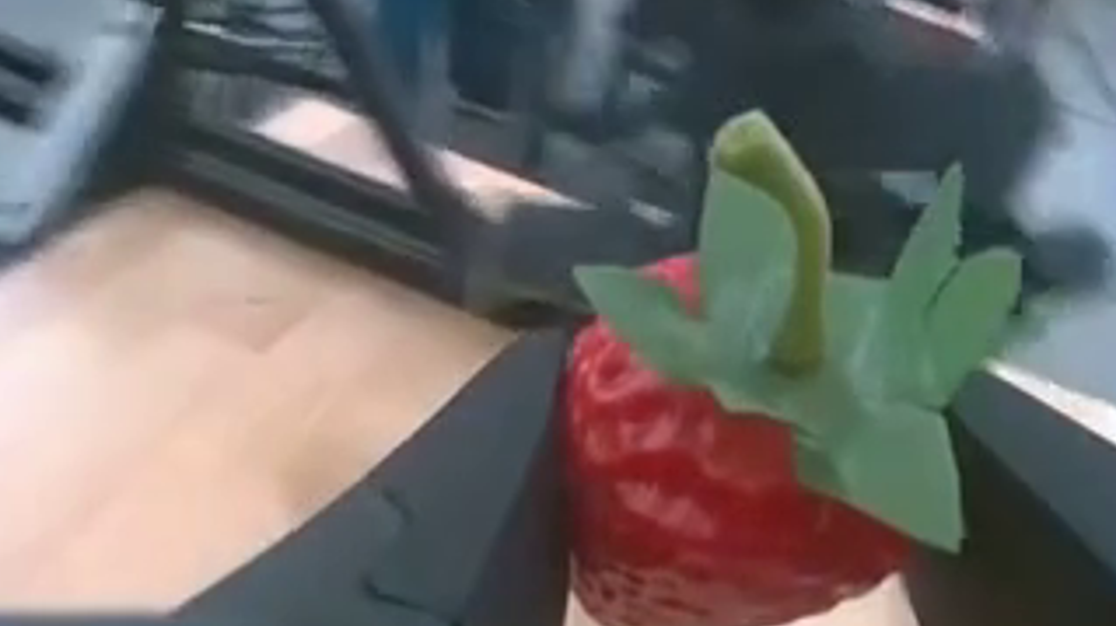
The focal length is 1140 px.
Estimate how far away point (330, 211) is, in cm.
68.0
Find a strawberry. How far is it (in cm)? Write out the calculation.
Position in the image: (767, 372)
Edges: (576, 346), (948, 432)
Apparent size = √((948 - 576)² + (432 - 346)²) = 382 px
Physical size ≈ 3.0 cm
Depth = focal length · physical size / apparent size = 1140 · 3.0 / 382 = 9.0 cm
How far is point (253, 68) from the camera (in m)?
0.699
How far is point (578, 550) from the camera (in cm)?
9.3
